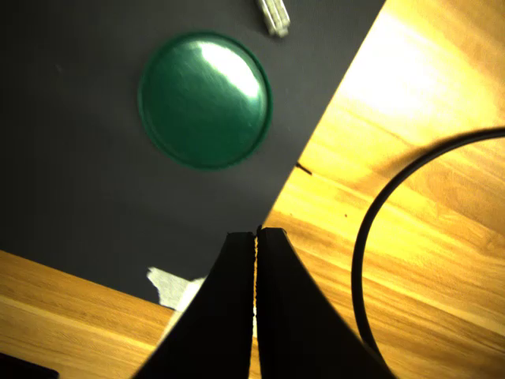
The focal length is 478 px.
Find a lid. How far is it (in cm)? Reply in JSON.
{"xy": [204, 99], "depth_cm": 28.7}
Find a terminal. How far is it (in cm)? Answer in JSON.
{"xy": [274, 15], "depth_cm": 26.7}
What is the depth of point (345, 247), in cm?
31.9
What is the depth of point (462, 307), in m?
0.34
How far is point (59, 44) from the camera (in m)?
0.28
